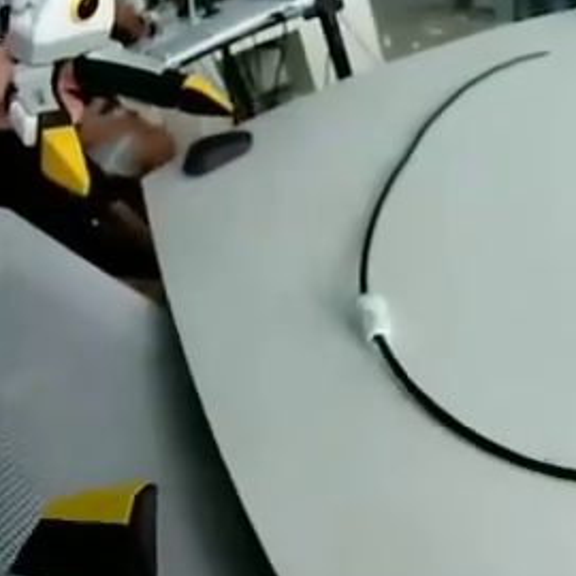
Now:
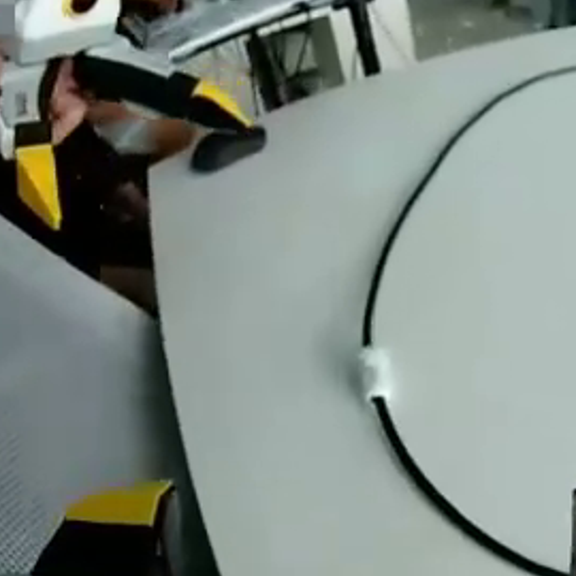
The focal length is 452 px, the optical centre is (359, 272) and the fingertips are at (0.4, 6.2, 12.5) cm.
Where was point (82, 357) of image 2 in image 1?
[100, 350]
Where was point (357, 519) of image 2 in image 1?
[370, 441]
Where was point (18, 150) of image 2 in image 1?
[43, 132]
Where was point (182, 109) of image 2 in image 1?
[174, 100]
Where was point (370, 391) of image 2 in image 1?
[370, 332]
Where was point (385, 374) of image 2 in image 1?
[383, 316]
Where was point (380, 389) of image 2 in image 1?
[380, 329]
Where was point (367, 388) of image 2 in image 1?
[367, 330]
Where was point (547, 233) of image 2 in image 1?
[518, 192]
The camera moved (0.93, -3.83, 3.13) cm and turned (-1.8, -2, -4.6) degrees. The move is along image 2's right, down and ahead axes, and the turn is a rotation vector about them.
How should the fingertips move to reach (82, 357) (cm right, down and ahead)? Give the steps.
Same point in image 1: (100, 350)
Lens distortion: too large to triangulate
Estimated depth ≈ 28.6 cm
Right of the camera ≈ -20.6 cm
Down from the camera ≈ 6.3 cm
Offset = (right, down, depth) - fingertips = (-20.6, 6.3, 28.6) - (0.4, 6.2, 12.5) = (-21.0, 0.1, 16.1) cm
Is that point where the fingertips would close? no
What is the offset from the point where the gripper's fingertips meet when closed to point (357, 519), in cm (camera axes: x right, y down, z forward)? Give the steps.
Same point in image 1: (370, 441)
Lens distortion: too large to triangulate
Estimated depth ≈ 20.7 cm
Right of the camera ≈ -0.1 cm
Down from the camera ≈ 12.6 cm
Offset = (right, down, depth) - fingertips = (-0.1, 12.6, 20.7) - (0.4, 6.2, 12.5) = (-0.5, 6.4, 8.2) cm
Is that point where the fingertips would close? no
